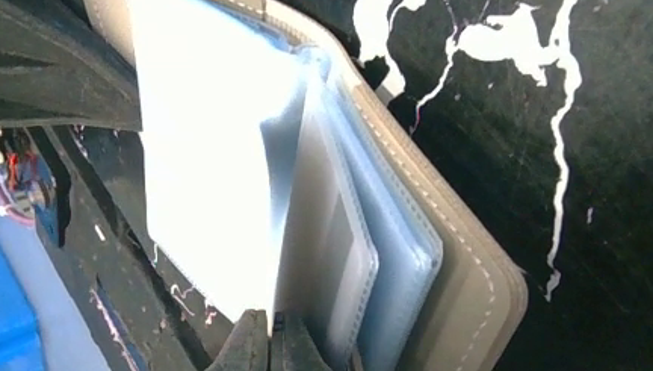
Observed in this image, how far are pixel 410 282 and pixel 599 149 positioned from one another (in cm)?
3.9

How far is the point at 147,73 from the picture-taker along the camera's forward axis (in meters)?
0.180

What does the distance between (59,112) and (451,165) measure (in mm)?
130

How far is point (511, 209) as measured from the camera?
12.6 cm

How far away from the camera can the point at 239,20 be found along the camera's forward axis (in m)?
0.157

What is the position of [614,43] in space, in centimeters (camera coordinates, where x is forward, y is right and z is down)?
(10.3, 4.3, -2.1)

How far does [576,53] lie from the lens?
108 mm

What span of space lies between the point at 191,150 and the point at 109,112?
0.041 metres

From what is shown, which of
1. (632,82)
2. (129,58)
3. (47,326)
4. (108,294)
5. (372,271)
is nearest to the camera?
(632,82)

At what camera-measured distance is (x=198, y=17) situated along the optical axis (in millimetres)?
162

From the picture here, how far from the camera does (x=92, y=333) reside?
415 mm

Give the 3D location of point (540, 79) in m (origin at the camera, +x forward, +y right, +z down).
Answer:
(0.114, 0.036, -0.018)

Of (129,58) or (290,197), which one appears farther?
(129,58)

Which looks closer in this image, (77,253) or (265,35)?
(265,35)

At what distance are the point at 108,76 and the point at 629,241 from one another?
0.480 ft

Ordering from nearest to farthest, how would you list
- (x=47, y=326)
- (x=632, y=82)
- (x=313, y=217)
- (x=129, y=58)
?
(x=632, y=82) → (x=313, y=217) → (x=129, y=58) → (x=47, y=326)

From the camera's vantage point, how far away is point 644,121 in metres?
0.103

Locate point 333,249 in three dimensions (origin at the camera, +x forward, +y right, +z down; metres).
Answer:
(0.141, 0.001, 0.014)

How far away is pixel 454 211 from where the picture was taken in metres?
0.121

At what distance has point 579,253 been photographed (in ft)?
0.385

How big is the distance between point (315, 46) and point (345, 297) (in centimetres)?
5.7

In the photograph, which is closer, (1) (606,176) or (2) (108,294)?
(1) (606,176)

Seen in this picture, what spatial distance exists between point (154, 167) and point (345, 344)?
9.4cm
